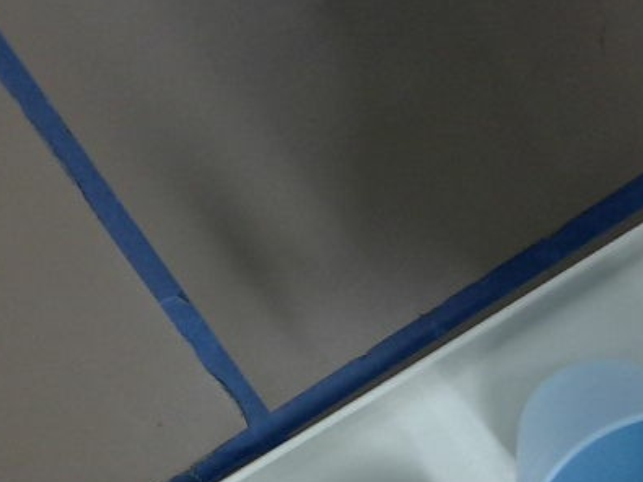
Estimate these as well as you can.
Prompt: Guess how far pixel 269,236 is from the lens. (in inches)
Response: 10.4 in.

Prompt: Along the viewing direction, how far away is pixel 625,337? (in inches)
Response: 9.9 in.

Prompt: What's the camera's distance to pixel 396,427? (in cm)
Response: 26.4 cm.

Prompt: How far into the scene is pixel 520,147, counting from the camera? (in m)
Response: 0.250 m.

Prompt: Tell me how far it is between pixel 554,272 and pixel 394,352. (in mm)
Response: 62 mm.

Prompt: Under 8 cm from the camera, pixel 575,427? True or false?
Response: False.

